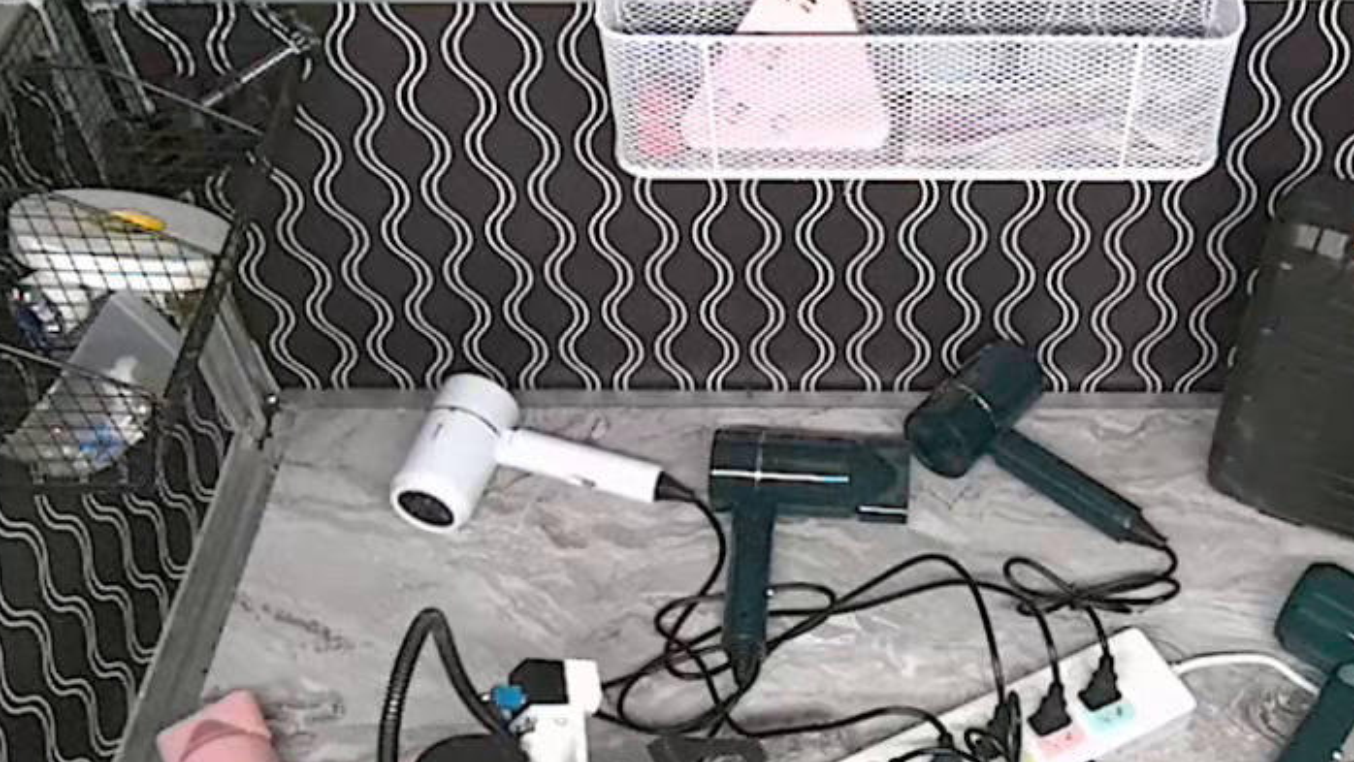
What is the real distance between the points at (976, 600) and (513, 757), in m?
0.349
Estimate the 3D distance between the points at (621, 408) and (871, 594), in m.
0.328
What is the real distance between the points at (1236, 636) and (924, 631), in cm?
23.4
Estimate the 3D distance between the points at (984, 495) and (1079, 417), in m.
0.125
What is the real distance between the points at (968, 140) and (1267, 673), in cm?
44.3
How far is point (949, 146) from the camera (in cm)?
91.9
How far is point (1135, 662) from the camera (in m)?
1.024
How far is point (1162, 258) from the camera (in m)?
1.164
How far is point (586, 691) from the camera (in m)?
0.858
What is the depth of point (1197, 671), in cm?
105.0
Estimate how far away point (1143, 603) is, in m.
1.087
